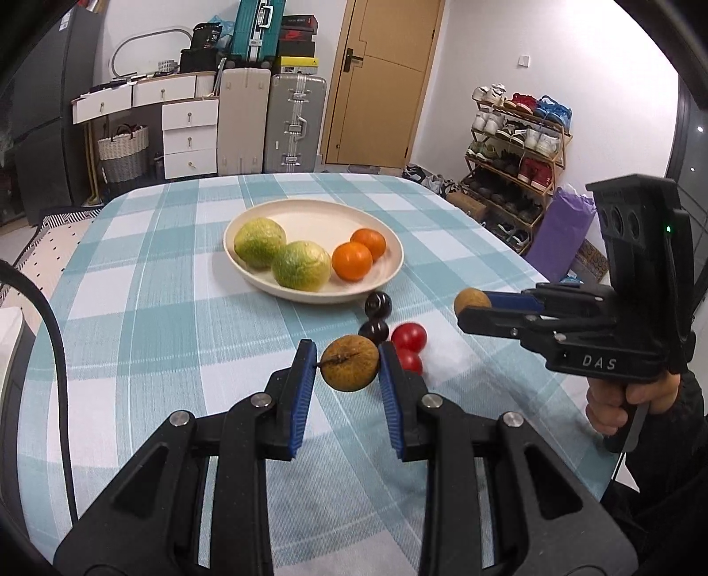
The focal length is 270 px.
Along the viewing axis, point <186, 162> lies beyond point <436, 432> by 1.6 m.
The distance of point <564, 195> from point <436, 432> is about 1.8 m.
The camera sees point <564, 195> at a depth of 1.2 m.
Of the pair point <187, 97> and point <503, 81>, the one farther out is point <503, 81>.
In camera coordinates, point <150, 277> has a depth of 0.3 m.
